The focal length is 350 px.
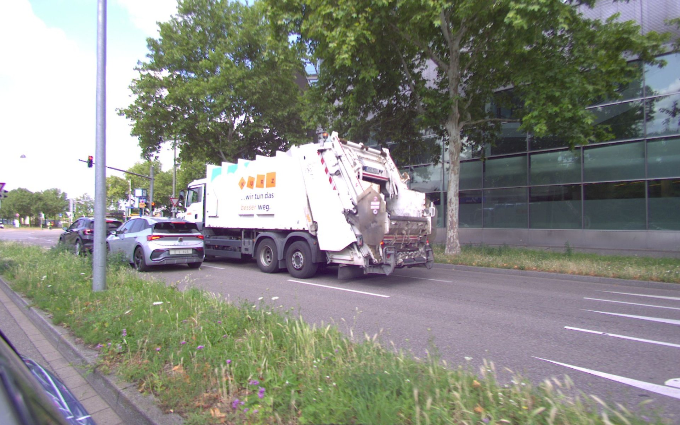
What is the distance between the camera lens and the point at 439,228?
6752 mm

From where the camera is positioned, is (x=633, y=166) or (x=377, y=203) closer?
(x=377, y=203)

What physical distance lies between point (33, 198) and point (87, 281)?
310ft

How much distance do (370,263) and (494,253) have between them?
8.93 feet

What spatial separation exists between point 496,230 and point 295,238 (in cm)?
513

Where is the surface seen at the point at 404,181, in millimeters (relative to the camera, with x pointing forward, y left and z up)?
(7201, -1421, 582)

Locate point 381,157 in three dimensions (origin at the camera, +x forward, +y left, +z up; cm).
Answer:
(758, -101, 112)

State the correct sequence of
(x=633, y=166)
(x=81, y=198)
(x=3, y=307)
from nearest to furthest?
(x=3, y=307) < (x=633, y=166) < (x=81, y=198)

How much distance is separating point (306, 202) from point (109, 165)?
73.8ft

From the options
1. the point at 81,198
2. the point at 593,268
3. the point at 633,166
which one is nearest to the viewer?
the point at 593,268

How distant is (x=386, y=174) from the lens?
746 centimetres

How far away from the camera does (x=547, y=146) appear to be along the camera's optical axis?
23517 mm

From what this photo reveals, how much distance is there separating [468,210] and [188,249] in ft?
20.4

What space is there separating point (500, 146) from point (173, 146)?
1951 cm

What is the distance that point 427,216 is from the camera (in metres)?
6.90

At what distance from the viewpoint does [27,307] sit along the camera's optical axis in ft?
18.0

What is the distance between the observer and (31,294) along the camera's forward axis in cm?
625

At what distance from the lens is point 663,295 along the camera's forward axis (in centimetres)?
790

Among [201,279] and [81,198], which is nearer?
[201,279]

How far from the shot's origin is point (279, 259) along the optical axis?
10249 millimetres

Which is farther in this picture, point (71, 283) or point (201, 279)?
point (201, 279)

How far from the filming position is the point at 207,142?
2522 centimetres

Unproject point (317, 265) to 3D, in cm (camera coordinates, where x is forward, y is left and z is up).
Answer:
(907, 43, -134)
